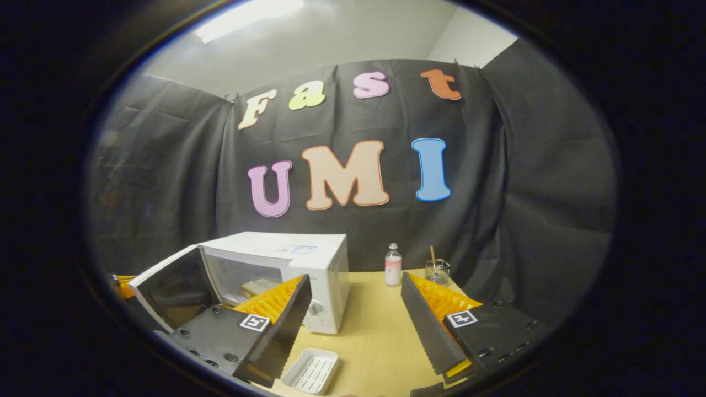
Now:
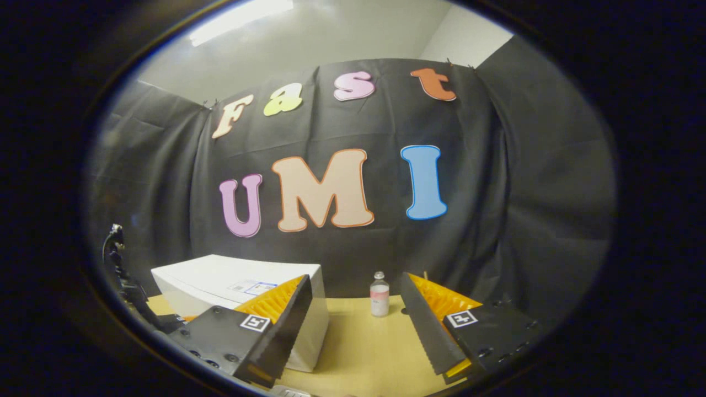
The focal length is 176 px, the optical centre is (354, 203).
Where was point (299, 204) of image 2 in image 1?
[326, 186]
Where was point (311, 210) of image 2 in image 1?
[336, 191]
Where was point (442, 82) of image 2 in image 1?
[449, 83]
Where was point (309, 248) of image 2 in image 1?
[333, 224]
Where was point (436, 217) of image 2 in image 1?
[441, 199]
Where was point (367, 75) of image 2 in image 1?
[382, 75]
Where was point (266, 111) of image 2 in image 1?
[291, 105]
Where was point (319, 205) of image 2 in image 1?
[342, 187]
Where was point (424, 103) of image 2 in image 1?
[433, 101]
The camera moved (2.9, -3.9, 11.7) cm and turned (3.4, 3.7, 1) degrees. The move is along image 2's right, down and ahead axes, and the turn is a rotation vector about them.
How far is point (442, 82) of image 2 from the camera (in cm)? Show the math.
Same point in image 1: (449, 83)
Lens distortion: too large to triangulate
Depth by eye: about 56.0 cm
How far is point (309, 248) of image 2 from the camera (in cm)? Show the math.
Same point in image 1: (333, 224)
Lens distortion: too large to triangulate
Depth by eye: about 61.2 cm
